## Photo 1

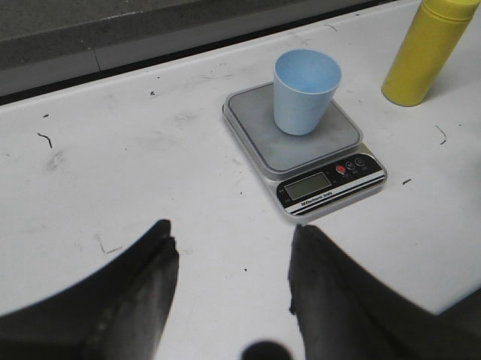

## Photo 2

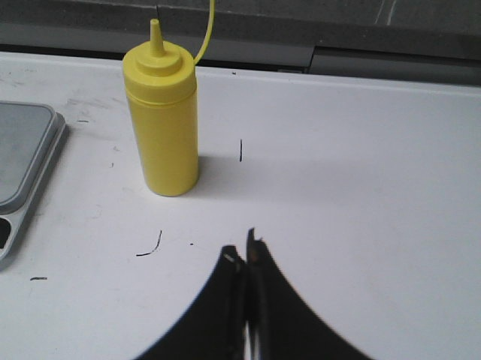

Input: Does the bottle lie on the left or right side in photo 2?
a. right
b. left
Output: b.
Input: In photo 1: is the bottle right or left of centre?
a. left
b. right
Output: b.
